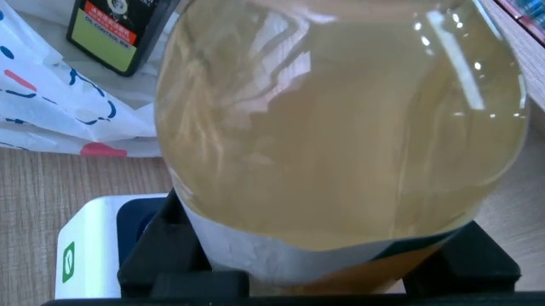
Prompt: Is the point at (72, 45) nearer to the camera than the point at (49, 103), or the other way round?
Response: The point at (49, 103).

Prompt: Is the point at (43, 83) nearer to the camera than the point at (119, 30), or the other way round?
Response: The point at (43, 83).

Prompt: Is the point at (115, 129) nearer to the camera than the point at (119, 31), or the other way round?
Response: The point at (115, 129).

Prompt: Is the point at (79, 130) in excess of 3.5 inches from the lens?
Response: Yes.

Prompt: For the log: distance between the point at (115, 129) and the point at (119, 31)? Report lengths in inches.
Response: About 4.5 inches.

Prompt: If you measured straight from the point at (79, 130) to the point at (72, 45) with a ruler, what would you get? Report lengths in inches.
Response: About 5.0 inches.

